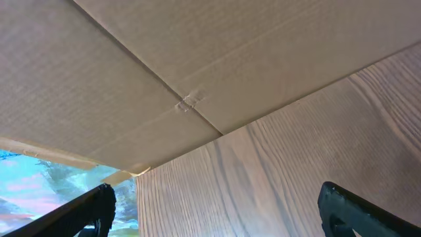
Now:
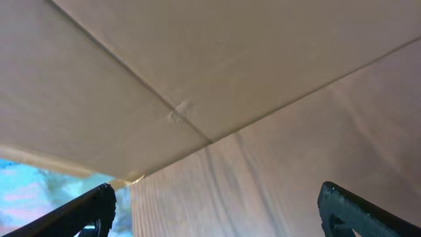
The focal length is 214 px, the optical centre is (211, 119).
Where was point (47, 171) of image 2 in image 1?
[49, 162]
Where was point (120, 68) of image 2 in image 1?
[123, 53]
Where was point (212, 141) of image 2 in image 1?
[222, 133]
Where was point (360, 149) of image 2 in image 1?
[386, 146]
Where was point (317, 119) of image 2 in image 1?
[337, 112]
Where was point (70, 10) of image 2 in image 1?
out of view
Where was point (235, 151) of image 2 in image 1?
[246, 144]
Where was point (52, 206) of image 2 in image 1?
[57, 196]
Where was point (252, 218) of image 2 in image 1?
[264, 217]
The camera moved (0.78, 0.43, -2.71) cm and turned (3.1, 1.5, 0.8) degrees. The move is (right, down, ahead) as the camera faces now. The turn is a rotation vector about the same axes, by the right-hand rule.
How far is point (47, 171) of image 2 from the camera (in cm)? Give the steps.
Match in image 1: (49, 162)
Lens distortion: small
With the camera's turn undone = (49, 162) rotated by (-3.1, -1.5, -0.8) degrees = (39, 178)
Shift in x = 39 - 47 = -8 px, too small to triangulate
Estimated depth ≈ 36.5 cm
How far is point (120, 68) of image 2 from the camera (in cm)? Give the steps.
Match in image 1: (123, 53)
Lens distortion: small
With the camera's turn undone = (123, 53) rotated by (-3.1, -1.5, -0.8) degrees = (117, 66)
Shift in x = 117 - 120 = -3 px, too small to triangulate
Estimated depth ≈ 23.9 cm
